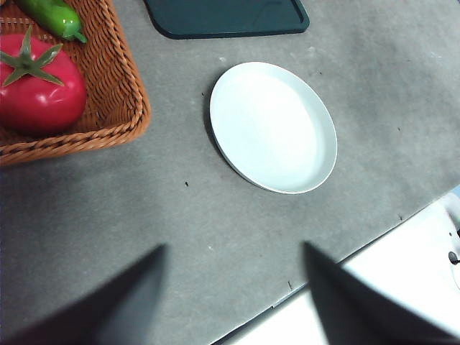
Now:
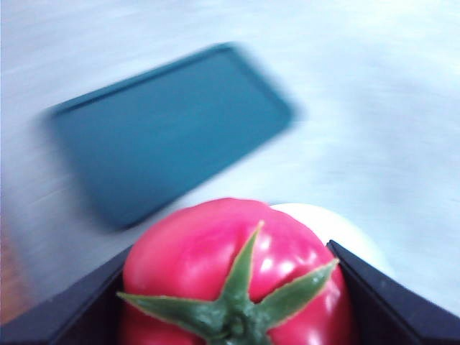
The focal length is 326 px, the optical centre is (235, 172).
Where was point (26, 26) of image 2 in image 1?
out of view
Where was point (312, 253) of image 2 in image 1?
moved
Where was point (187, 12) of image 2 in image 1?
out of view
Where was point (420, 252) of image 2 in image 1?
[364, 143]
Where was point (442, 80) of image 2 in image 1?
[422, 56]
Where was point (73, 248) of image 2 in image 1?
[137, 32]
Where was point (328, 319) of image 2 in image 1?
moved
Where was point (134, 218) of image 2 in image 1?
[182, 33]
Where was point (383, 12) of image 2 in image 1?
out of view
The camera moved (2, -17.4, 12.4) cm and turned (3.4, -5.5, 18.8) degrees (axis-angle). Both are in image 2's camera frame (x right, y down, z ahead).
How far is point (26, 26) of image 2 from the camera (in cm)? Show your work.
Match in image 1: out of view, so can't triangulate
Estimated depth ≈ 41.7 cm
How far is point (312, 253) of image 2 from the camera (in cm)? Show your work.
Match in image 1: it moved, so can't triangulate
Estimated depth ≈ 10.4 cm
